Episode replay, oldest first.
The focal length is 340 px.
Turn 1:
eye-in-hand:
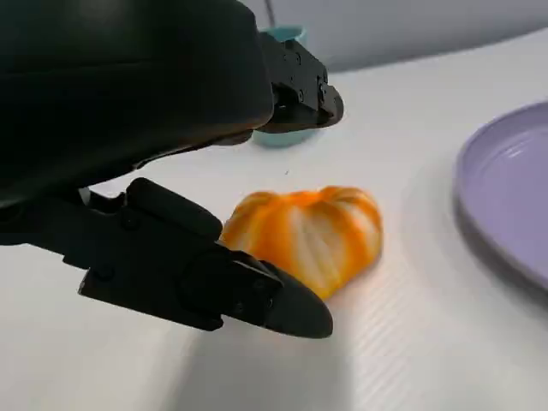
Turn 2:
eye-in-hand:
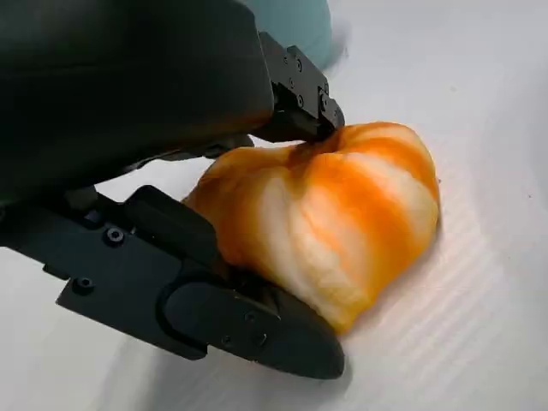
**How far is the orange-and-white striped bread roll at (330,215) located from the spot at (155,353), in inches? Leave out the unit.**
4.1

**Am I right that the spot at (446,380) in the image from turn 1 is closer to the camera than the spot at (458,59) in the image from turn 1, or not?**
yes

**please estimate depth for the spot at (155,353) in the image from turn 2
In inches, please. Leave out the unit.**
5.8

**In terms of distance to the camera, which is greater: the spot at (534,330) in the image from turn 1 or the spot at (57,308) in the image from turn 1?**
spot at (57,308) in the image from turn 1

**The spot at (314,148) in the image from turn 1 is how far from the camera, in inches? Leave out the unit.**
13.1

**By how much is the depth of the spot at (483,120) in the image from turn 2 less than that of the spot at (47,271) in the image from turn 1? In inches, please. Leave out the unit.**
6.4

